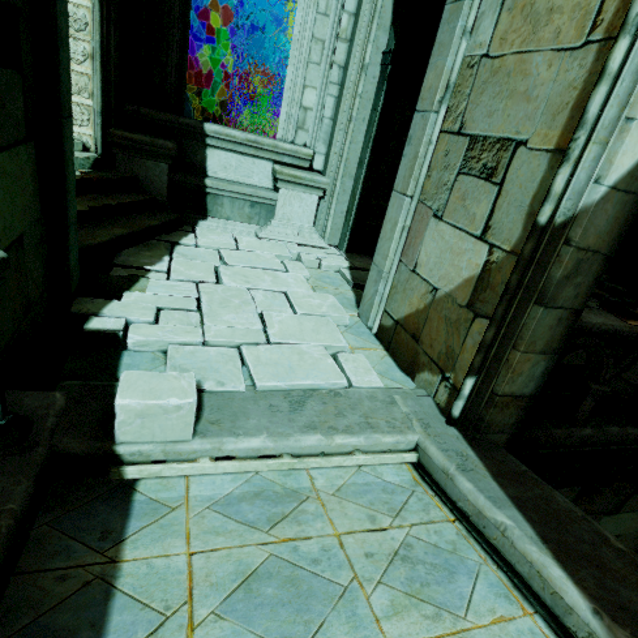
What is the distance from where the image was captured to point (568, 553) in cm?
231

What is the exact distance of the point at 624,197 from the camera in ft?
9.24

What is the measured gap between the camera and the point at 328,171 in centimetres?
796

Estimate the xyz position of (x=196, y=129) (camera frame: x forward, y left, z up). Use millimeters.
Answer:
(7170, 1970, 3062)

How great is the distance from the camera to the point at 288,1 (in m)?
11.7

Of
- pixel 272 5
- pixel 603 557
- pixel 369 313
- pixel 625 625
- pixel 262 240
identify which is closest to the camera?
pixel 625 625

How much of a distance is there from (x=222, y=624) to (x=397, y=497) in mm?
1595

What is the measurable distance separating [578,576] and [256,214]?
710 centimetres

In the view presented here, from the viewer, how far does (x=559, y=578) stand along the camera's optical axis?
83.3 inches

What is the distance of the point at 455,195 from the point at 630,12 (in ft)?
5.78

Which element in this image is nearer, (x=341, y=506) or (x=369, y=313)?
(x=341, y=506)

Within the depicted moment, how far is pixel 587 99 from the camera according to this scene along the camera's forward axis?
2774 millimetres

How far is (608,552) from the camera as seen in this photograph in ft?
7.76

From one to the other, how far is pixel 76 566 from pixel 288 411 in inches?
66.6

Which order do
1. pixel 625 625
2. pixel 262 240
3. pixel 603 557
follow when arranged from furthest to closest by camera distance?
pixel 262 240 → pixel 603 557 → pixel 625 625

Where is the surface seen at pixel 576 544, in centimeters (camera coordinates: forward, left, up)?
(239, -159, -139)

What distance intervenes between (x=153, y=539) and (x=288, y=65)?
7618 millimetres

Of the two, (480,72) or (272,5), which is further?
(272,5)

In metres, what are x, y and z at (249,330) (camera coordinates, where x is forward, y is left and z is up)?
(4.41, 0.71, -0.13)

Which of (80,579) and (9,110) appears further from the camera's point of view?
(9,110)

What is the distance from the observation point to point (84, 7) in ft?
19.7

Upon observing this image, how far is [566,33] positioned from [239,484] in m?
4.00

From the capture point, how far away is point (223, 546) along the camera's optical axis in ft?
8.02
